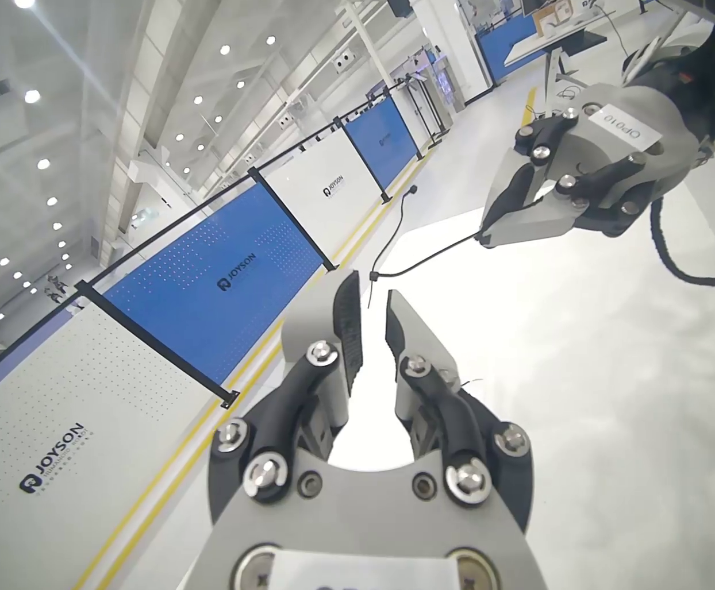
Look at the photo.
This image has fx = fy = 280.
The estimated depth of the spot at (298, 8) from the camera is 391.9 centimeters.
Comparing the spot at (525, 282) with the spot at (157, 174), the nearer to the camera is the spot at (525, 282).
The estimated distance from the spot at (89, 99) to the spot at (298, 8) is 340.5 centimeters.
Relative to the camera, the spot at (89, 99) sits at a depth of 378.0 centimeters.
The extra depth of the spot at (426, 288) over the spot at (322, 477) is 48.3 centimeters.
